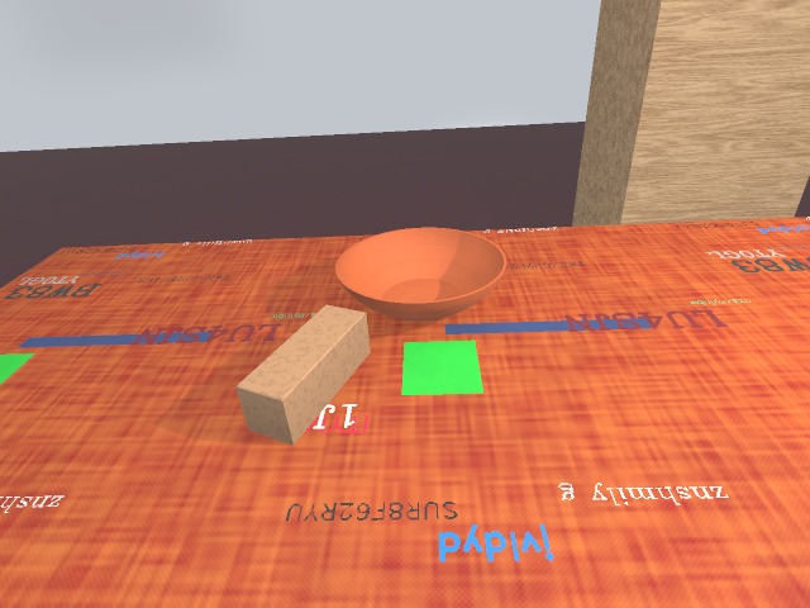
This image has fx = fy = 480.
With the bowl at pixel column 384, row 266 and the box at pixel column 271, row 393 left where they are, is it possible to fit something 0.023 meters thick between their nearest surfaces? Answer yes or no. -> No.
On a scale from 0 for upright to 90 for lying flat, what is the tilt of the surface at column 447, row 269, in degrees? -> 52 deg.
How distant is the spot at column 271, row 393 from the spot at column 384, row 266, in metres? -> 0.193 meters.
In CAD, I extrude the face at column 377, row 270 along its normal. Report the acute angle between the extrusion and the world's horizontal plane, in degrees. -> 49 deg.
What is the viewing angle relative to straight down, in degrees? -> 59 deg.
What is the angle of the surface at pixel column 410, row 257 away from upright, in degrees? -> 47 deg.
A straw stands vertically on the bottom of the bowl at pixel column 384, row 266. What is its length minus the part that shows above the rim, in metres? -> 0.035 meters.
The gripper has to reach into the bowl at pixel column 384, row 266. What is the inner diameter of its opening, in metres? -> 0.130 meters.
